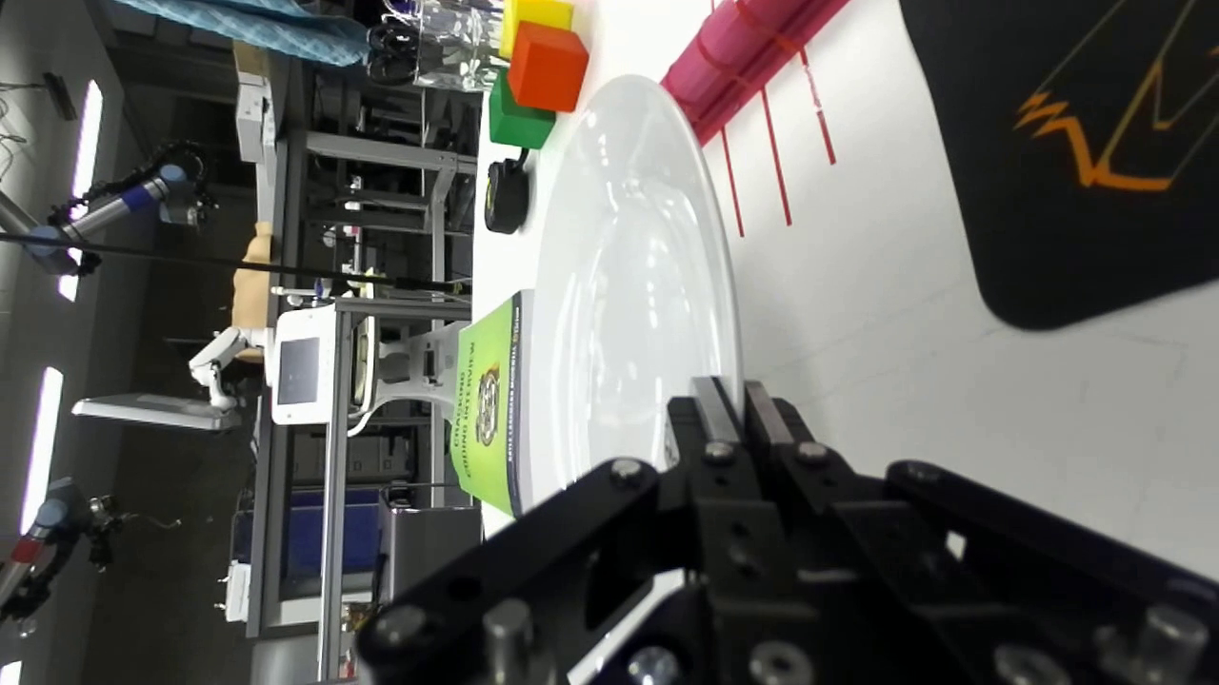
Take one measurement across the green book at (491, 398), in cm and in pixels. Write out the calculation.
Physical size ≈ 18.0 cm
Endpoints: (483, 501), (500, 305)
Apparent size = √((500 - 483)² + (501 - 305)²) = 197 px
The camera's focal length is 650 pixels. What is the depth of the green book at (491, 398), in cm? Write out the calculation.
Depth = focal length × physical size / apparent size = 650 × 18.0 / 197 = 59.4 cm
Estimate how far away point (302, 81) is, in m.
2.913
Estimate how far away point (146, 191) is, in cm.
308.6
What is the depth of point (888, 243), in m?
0.227
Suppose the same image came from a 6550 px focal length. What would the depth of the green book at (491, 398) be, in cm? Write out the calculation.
Depth = focal length × physical size / apparent size = 6550 × 18.0 / 197 = 598.5 cm
